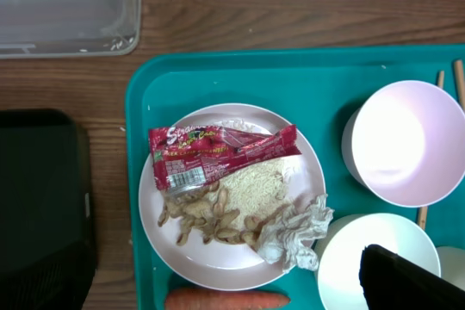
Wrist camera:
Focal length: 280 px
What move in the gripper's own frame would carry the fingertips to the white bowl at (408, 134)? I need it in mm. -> 198mm to the right, 41mm down and 213mm forward
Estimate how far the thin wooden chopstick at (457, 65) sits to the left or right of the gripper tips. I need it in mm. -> 256mm to the right
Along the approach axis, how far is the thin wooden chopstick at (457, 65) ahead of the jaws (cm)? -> 25.2cm
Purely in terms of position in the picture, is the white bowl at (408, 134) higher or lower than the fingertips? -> higher
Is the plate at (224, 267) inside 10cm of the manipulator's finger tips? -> no
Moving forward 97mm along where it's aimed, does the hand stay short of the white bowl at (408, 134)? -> yes
